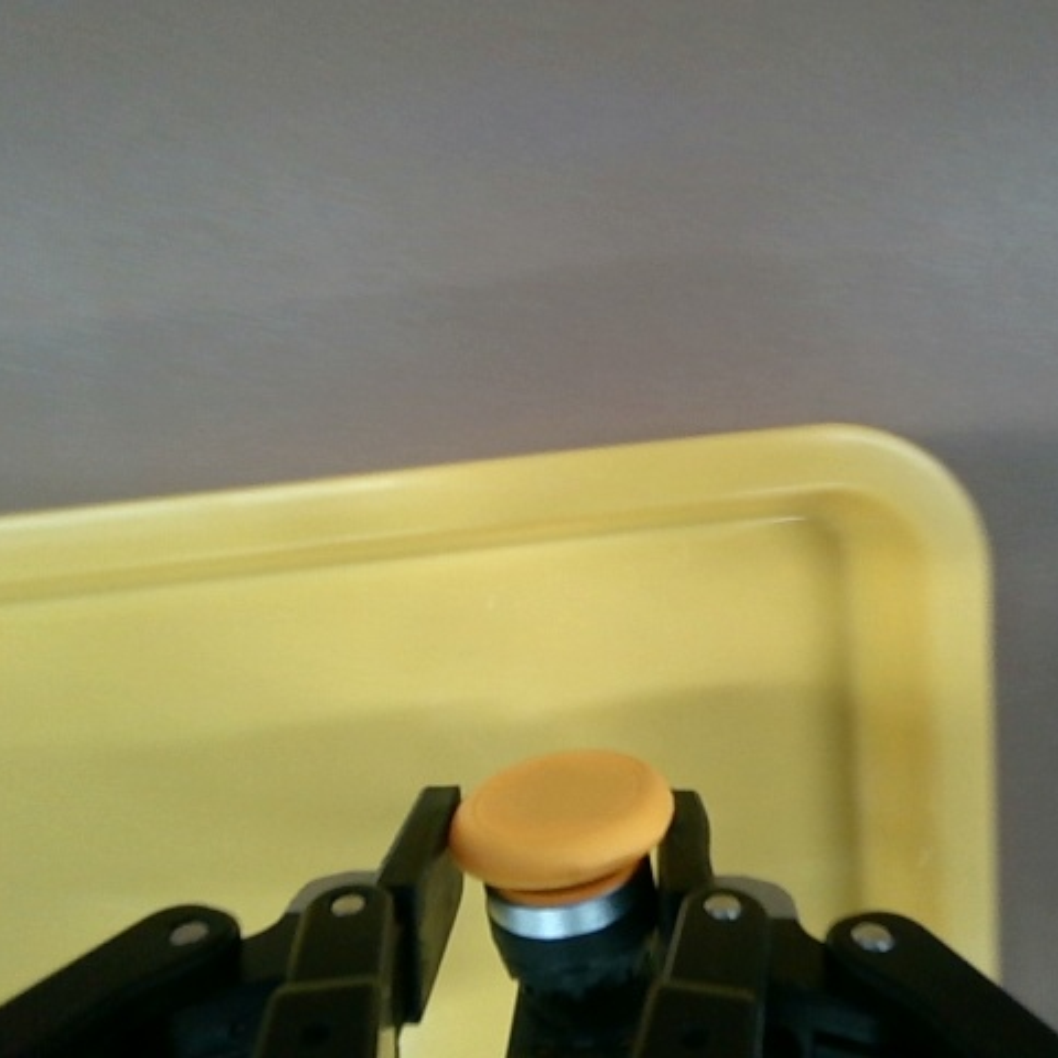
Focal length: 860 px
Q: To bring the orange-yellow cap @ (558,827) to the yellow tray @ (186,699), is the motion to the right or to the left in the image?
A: left
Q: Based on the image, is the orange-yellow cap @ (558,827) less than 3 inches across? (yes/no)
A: yes
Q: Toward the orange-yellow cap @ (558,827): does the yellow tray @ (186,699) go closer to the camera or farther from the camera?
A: closer
